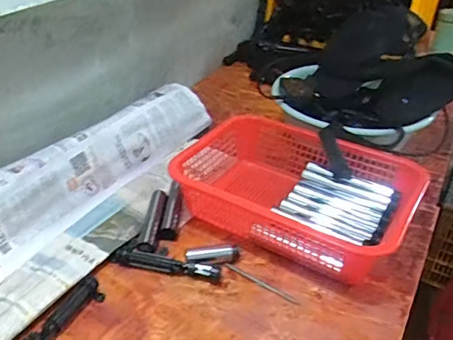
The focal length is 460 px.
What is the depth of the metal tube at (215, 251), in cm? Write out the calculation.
Opposite edges: (184, 254), (239, 250)
True span ≈ 7.8 cm
Span in the image = √((239 − 184)² + (254 − 250)²) = 55 px
Distance from the camera = focal length × true span / span in the image = 460 × 7.8 / 55 = 65.2 cm
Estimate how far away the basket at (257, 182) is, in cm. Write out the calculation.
Opposite edges: (184, 149), (402, 244)
True span ≈ 37.0 cm
Span in the image = √((402 − 184)² + (244 − 149)²) = 238 px
Distance from the camera = focal length × true span / span in the image = 460 × 37.0 / 238 = 71.5 cm
